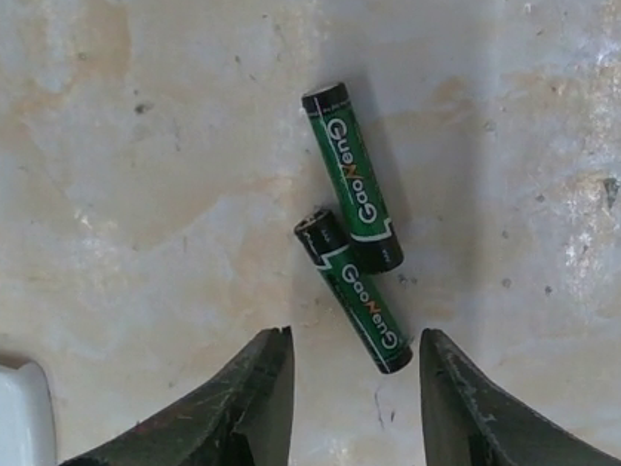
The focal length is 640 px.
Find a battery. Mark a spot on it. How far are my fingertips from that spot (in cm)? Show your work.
Where the fingertips would meet: at (352, 341), depth: about 14.9 cm
Battery: at (319, 232), depth: about 14.8 cm
Forward = object depth - fingertip depth = 14.8 - 14.9 = -0.1 cm
Right of the fingertips: about -0.8 cm
Down from the fingertips: about -2.5 cm
Straight-line distance = sqrt(forward^2 + right^2 + down^2) = sqrt((-0.1)^2 + (-0.8)^2 + (-2.5)^2) = 2.6 cm
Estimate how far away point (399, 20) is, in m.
0.134
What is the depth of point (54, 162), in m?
0.155
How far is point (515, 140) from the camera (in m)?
0.141
